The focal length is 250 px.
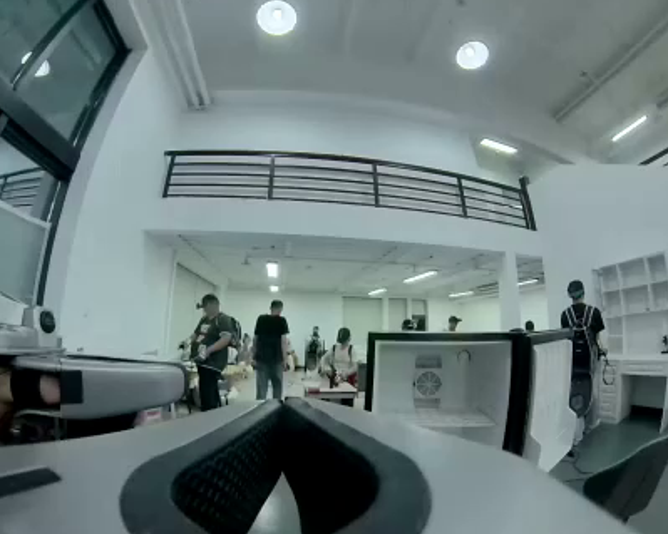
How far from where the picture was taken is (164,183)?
3124 mm

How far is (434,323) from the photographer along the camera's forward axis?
5393 millimetres

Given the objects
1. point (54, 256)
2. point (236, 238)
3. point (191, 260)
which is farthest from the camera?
point (191, 260)

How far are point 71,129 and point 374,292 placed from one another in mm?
5954

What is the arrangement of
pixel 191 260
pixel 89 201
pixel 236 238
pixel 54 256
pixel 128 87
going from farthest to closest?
pixel 191 260 > pixel 236 238 > pixel 128 87 > pixel 89 201 > pixel 54 256

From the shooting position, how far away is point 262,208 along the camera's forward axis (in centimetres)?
321.0

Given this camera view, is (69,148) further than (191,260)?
No

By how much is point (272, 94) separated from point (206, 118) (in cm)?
113.2

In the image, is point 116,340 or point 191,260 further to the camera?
point 191,260

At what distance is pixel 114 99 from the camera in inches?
73.30

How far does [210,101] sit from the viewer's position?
135.51 inches

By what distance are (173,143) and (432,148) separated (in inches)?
167.46

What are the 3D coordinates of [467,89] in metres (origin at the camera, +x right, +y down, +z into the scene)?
(2.360, -2.952, 3.683)

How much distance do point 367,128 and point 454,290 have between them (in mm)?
3916

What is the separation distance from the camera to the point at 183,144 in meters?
3.286

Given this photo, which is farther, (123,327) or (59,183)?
(123,327)

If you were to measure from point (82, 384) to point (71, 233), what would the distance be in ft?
8.803

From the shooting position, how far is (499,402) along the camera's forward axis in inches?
24.87

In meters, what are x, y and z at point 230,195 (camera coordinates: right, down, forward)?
(-1.428, -1.032, 3.280)

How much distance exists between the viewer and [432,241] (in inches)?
140.02

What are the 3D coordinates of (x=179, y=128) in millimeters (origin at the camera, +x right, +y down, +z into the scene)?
(-2409, -2324, 3343)

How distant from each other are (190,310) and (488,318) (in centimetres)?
603.1

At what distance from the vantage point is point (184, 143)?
10.819ft
